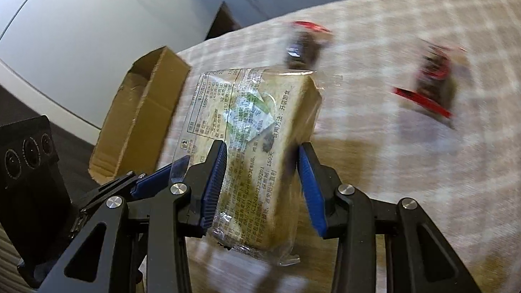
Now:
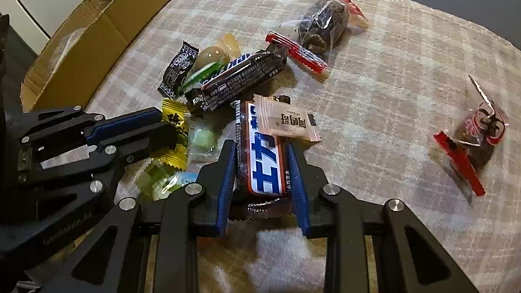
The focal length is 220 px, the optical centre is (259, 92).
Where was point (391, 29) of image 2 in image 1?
[350, 29]
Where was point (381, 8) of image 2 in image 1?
[339, 16]
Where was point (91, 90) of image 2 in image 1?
[156, 155]
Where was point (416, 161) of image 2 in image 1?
[392, 114]
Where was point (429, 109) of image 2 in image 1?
[391, 74]
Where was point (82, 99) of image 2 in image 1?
[150, 163]
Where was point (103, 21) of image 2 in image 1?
[148, 102]
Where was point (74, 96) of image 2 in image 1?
[144, 163]
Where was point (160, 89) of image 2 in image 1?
hidden
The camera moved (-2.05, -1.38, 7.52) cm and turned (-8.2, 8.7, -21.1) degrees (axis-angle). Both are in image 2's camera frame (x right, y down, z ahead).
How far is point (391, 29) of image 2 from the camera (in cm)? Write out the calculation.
Match in image 1: (350, 29)
Lens distortion: too large to triangulate
Depth by eye ≈ 16.4 cm
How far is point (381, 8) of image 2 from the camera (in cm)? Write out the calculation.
Match in image 1: (339, 16)
Lens distortion: too large to triangulate
Depth by eye ≈ 17.9 cm
